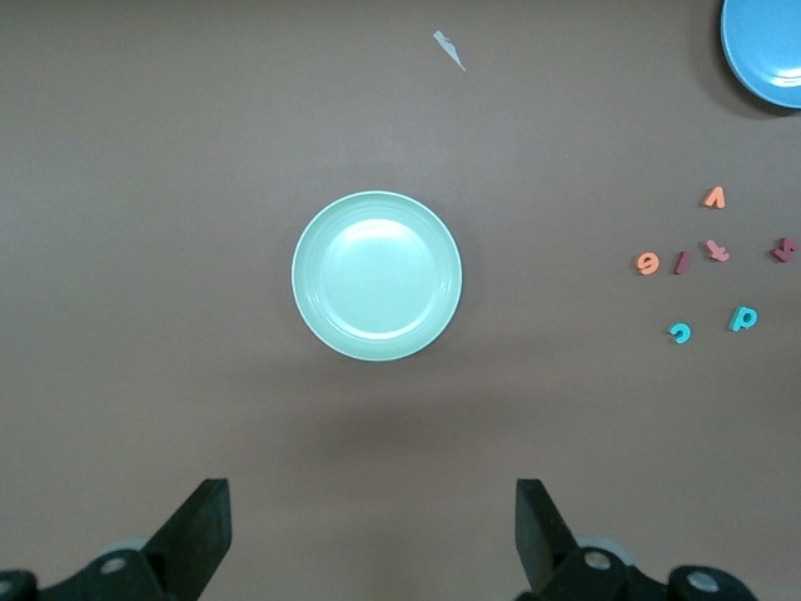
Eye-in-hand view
need width of the green plate at 377,266
Answer in cm.
19.6

Where along the depth axis is the green plate at 377,266, counting from the camera, in cm?
57.9

